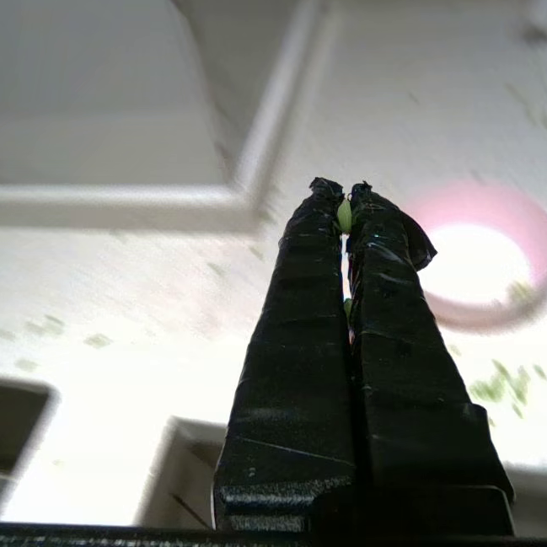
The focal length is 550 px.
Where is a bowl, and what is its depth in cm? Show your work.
Location: (492, 232)
Edge pixels: (474, 183), (502, 322)
Span in the image = √((502 − 474)² + (322 − 183)²) = 142 px
Real span ≈ 11.6 cm
Depth = focal length × real span ÷ span in the image = 550 × 11.6 ÷ 142 = 44.9 cm
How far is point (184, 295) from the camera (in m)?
0.468
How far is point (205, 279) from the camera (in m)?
0.474
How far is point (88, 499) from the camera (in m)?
0.370
